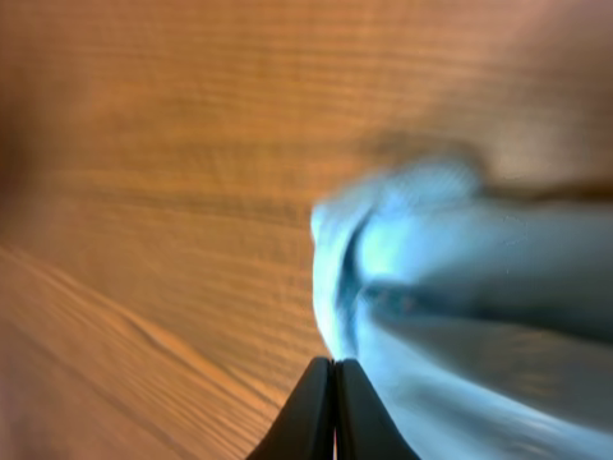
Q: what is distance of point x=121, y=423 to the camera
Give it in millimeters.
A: About 279 millimeters.
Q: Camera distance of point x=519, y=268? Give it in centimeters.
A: About 11.6 centimeters.
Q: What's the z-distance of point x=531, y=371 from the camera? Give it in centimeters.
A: About 11.8 centimeters.
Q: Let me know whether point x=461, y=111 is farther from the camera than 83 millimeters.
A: Yes.
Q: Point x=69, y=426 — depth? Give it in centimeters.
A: About 32.6 centimeters.
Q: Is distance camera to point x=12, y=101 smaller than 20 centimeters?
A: No.
